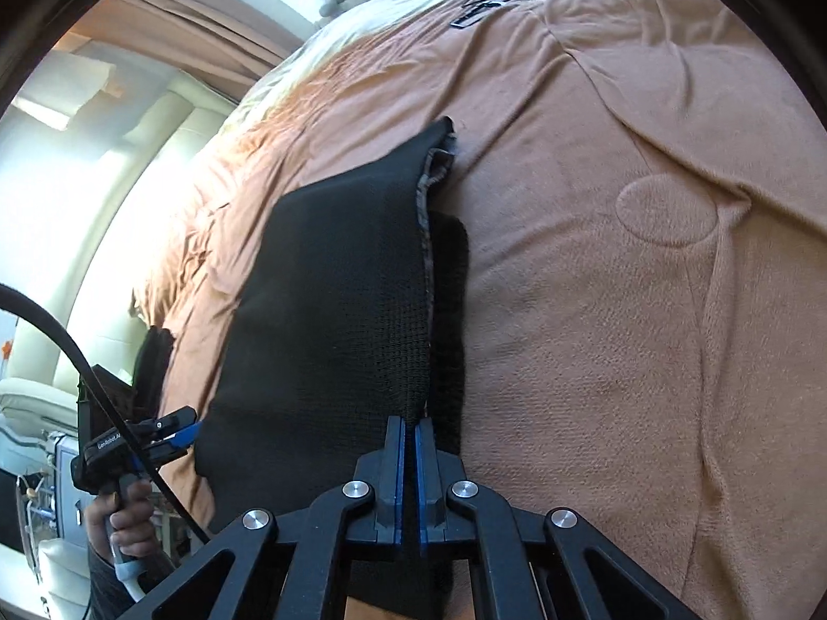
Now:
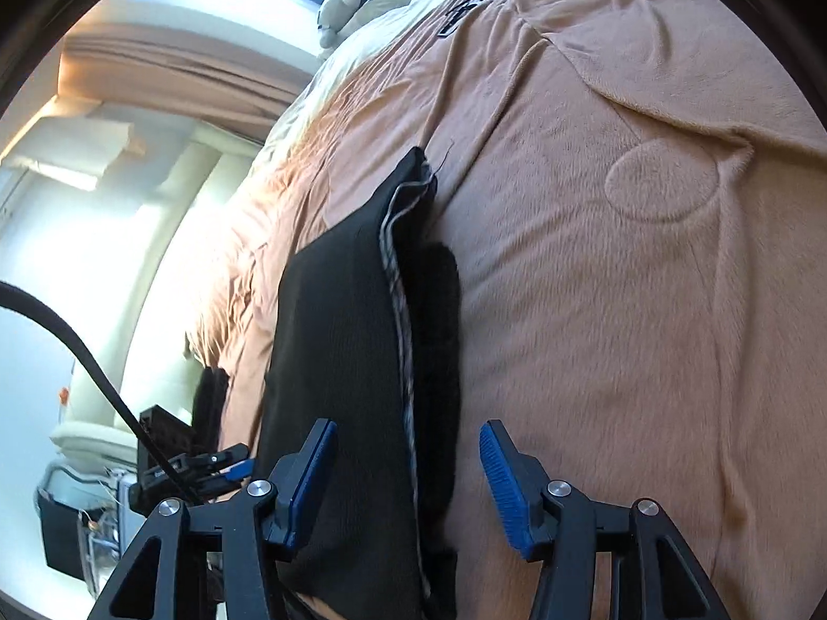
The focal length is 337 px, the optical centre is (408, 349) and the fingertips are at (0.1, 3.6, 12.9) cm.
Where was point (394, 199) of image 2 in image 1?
[430, 160]
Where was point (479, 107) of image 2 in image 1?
[491, 103]
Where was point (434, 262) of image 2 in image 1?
[454, 233]
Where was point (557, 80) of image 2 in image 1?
[576, 97]
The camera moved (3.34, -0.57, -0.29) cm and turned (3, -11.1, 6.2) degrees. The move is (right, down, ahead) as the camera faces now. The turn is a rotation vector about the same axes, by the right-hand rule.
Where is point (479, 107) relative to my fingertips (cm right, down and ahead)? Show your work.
Same point in image 1: (491, 103)
Lens distortion: large, but it has little effect on this depth
Corrected for the turn = (491, 103) rotated by (-3, 11.1, -6.2) degrees = (532, 104)
Shift in x = 532 - 479 = 53 px
Pixels from centre = 532 - 408 = 124 px
Depth = (focal length * move right - pixels from centre * move ahead) / shift = (337 * 3.34 - 124 * (-0.29)) / 53 = (1125.58 - (-35.96)) / 53 = 1161.54 / 53 = 21.9 cm
Right of the camera ~ 5.8 cm
Down from the camera ~ -19.8 cm
Offset = (right, down, depth) - fingertips = (5.8, -19.8, 21.9) - (0.1, 3.6, 12.9) = (5.7, -23.4, 9.0) cm
Would the fingertips close on that exact spot? no
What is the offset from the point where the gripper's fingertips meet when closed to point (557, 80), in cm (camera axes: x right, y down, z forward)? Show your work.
Same point in image 1: (576, 97)
Lens distortion: large, but it has little effect on this depth
Corrected for the turn = (576, 97) rotated by (-3, 11.1, -6.2) degrees = (627, 75)
Shift in x = 627 - 557 = 70 px
Pixels from centre = 627 - 408 = 219 px
Depth = (focal length * move right - pixels from centre * move ahead) / shift = (337 * 3.34 - 219 * (-0.29)) / 70 = (1125.58 - (-63.51)) / 70 = 1189.09 / 70 = 17.0 cm
Right of the camera ~ 11.1 cm
Down from the camera ~ -20.0 cm
Offset = (right, down, depth) - fingertips = (11.1, -20.0, 17.0) - (0.1, 3.6, 12.9) = (11.0, -23.6, 4.1) cm
Would the fingertips close on that exact spot? no
